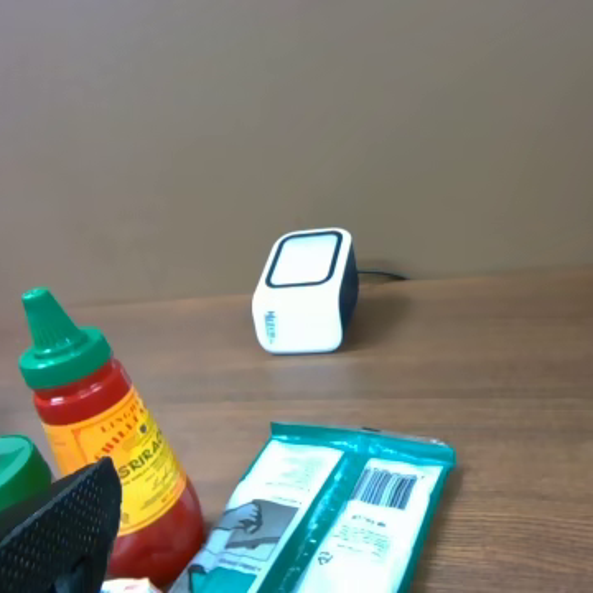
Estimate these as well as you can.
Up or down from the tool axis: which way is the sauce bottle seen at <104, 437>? down
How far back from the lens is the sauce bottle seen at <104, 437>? 26.6 centimetres
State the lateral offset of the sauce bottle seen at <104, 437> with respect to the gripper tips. 13.8 centimetres left
